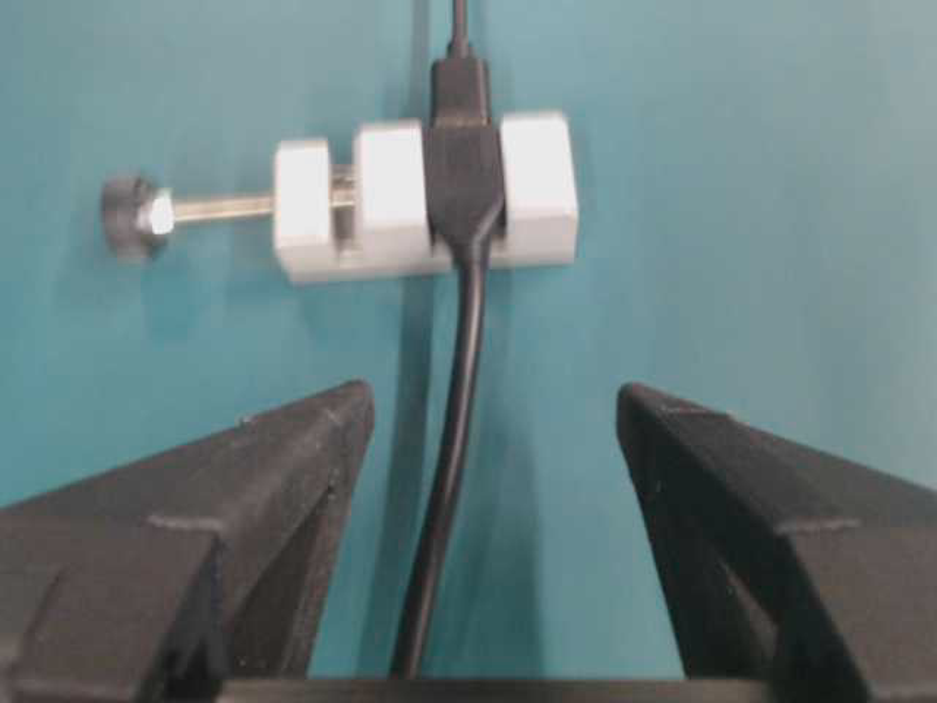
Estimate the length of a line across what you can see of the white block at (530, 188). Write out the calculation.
Actual span ≈ 1.6 cm
Opposite edges: (505, 188), (576, 188)
Apparent span = 576 − 505 = 71 px
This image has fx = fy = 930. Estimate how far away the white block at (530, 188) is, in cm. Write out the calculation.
Distance from the camera = focal length × actual span / apparent span = 930 × 1.6 / 71 = 21.0 cm
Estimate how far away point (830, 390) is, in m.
0.217
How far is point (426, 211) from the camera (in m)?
0.206
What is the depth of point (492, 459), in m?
0.214
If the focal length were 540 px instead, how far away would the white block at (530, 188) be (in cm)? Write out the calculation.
Distance from the camera = focal length × actual span / apparent span = 540 × 1.6 / 71 = 12.2 cm
